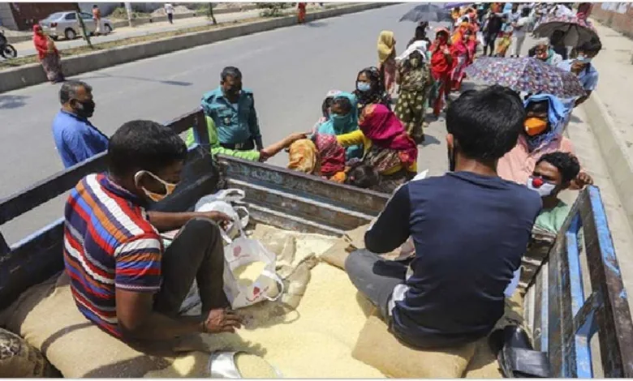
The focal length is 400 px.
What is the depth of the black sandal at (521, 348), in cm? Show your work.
Edges: (490, 334), (549, 377)
Actual span ≈ 32.1 cm
Span in pixels = sqrt((549 - 490)^2 + (377 - 334)^2) = 73 px
Depth = focal length * actual span / span in pixels = 400 * 32.1 / 73 = 175.9 cm
